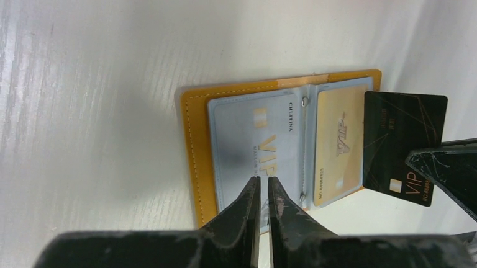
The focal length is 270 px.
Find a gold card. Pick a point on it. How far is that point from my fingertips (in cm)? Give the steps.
Where the fingertips would meet: pixel (264, 183), depth ≈ 14.9 cm
Gold card: pixel (341, 102), depth ≈ 19.0 cm
Ahead = object depth - fingertip depth = 19.0 - 14.9 = 4.1 cm
Right of the fingertips ≈ 5.4 cm
Down from the fingertips ≈ -5.2 cm
Distance = sqrt(ahead^2 + right^2 + down^2) = sqrt(4.1^2 + 5.4^2 + (-5.2)^2) = 8.5 cm
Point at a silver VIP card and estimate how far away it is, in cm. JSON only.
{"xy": [256, 127], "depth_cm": 15.8}
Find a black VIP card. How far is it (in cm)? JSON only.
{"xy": [403, 116], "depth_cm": 19.0}
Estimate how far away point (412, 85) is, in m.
0.249
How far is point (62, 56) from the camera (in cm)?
10.6
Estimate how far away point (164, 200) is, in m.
0.149
